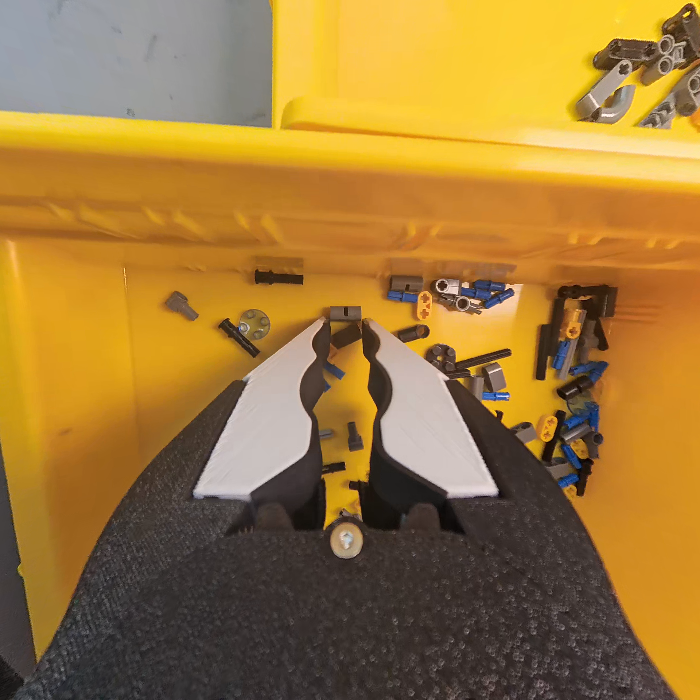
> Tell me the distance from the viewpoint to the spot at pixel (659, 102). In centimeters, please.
about 14.3cm
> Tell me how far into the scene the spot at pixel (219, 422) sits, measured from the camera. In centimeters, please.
about 7.9cm
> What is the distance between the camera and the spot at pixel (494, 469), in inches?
about 2.7in
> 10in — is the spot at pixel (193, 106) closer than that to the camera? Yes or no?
yes
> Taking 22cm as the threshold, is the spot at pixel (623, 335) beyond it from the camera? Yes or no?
no
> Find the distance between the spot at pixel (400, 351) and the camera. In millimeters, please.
about 109mm
